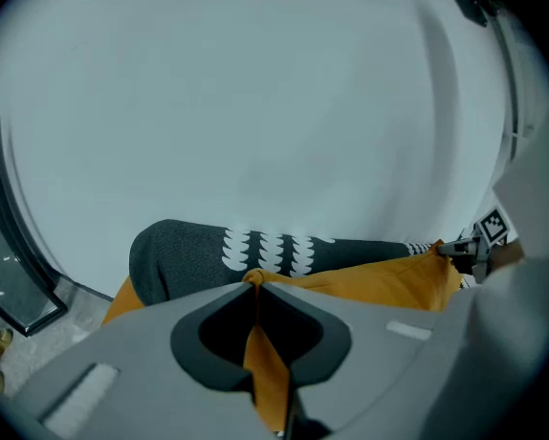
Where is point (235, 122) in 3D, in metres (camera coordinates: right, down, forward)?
(-0.056, -0.146, 0.186)

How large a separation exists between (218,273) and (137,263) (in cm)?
16.5

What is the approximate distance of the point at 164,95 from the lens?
0.137m

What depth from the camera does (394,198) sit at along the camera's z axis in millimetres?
326

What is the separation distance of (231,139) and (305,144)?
0.120m

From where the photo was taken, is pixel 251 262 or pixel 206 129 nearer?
pixel 206 129

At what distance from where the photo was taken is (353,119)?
0.210m

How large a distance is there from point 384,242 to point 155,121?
63.0 centimetres

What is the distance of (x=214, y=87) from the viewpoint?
15.2 cm

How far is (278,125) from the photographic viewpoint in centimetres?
20.0

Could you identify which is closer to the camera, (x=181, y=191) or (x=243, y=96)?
(x=243, y=96)

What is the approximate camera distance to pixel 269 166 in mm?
233

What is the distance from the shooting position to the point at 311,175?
255 millimetres

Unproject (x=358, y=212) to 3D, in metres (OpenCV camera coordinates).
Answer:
(0.201, -0.016, 0.325)

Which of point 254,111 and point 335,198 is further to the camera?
point 335,198

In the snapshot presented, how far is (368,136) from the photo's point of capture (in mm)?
231

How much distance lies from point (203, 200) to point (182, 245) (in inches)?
3.60
